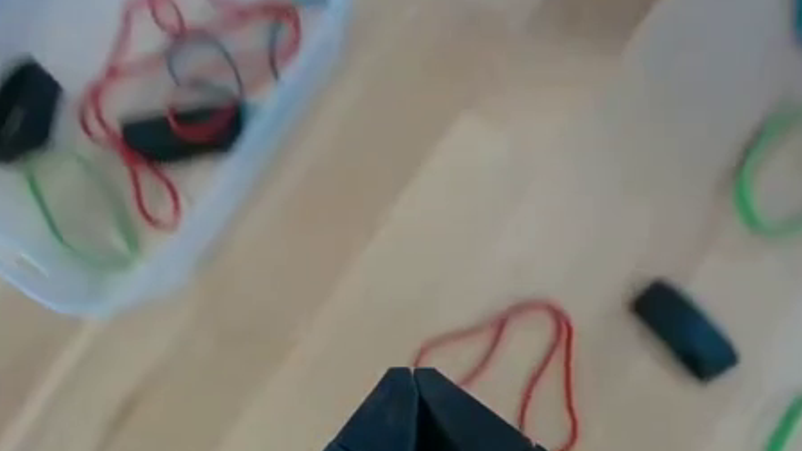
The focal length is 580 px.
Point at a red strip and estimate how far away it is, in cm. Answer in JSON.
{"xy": [496, 324], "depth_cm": 28.7}
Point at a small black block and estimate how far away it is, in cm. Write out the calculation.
Location: (702, 349)
Edge pixels: (646, 288), (724, 371)
Span in the image = √((724 − 646)² + (371 − 288)²) = 114 px
Actual span ≈ 5.1 cm
Depth = focal length × actual span / span in the image = 580 × 5.1 / 114 = 25.9 cm
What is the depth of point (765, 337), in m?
0.28
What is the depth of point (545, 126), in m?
0.29
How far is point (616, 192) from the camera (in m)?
0.29
